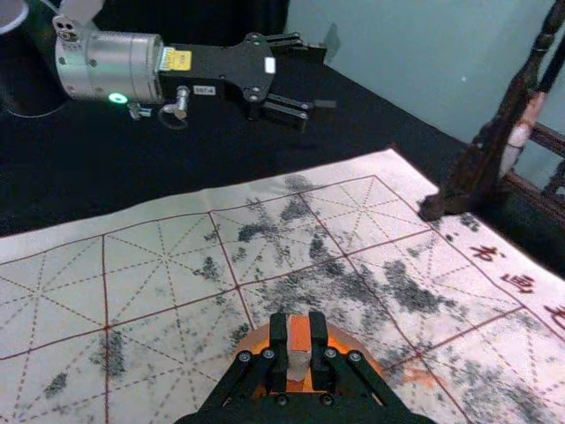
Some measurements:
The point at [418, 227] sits 33.6 cm from the camera.
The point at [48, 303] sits 26.4 cm from the camera.
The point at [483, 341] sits 24.1 cm from the camera.
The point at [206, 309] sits 26.2 cm from the camera.
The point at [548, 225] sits 33.5 cm from the camera.
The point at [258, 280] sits 28.4 cm from the camera.
